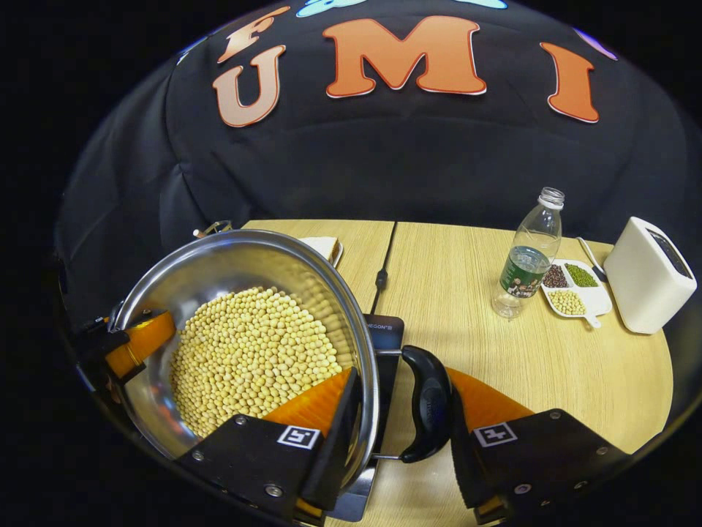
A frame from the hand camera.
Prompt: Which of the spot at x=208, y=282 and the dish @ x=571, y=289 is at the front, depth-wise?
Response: the spot at x=208, y=282

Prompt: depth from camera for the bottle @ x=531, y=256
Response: 21.0 centimeters

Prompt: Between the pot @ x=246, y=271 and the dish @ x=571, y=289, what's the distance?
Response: 48.0 centimeters

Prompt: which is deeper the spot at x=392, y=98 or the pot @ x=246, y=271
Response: the spot at x=392, y=98

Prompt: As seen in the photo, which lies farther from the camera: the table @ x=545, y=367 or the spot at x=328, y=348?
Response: the table @ x=545, y=367

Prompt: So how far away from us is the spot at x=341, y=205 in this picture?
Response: 61.7 centimeters

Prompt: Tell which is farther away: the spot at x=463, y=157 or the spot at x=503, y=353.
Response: the spot at x=463, y=157

